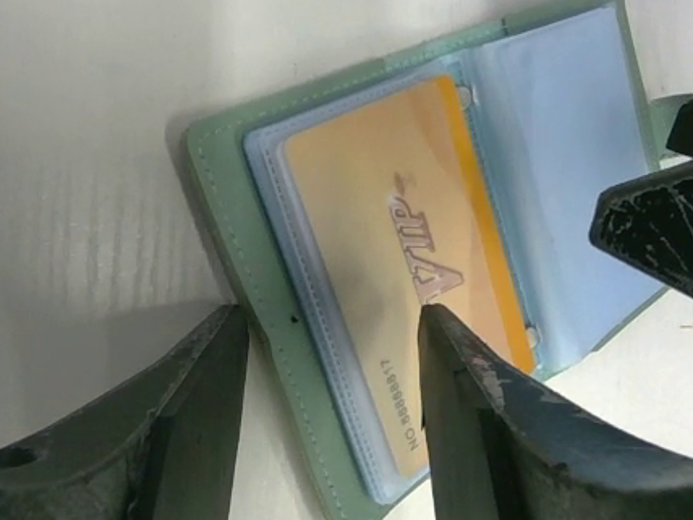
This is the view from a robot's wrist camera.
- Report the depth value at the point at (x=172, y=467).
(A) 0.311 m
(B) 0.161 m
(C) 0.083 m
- C
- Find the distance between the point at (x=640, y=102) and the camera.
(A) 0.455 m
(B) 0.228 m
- B
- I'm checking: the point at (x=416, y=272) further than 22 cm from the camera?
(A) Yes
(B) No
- B
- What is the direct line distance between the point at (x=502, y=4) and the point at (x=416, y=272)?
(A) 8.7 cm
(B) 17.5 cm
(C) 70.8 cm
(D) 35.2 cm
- A
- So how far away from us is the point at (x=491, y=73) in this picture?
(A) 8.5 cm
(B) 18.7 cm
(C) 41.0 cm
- B
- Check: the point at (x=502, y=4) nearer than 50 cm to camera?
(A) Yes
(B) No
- A
